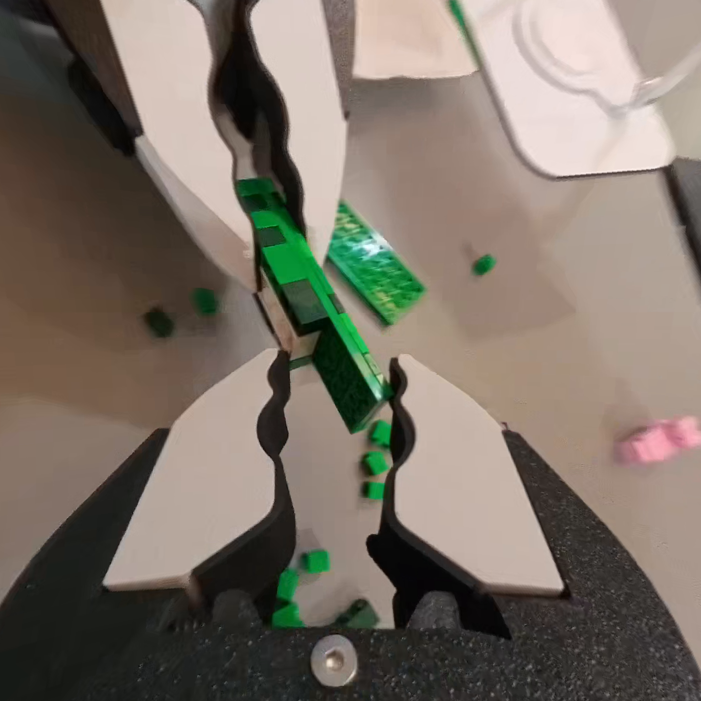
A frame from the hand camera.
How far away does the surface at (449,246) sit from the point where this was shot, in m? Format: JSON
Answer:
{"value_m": 0.257}
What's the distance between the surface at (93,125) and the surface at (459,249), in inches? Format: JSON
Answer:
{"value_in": 8.2}
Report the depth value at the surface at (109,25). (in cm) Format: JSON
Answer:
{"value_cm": 11.4}
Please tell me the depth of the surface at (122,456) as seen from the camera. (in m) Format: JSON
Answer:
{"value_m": 0.162}
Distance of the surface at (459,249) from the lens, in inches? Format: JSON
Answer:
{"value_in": 10.2}
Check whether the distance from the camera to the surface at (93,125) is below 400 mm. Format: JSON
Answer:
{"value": true}
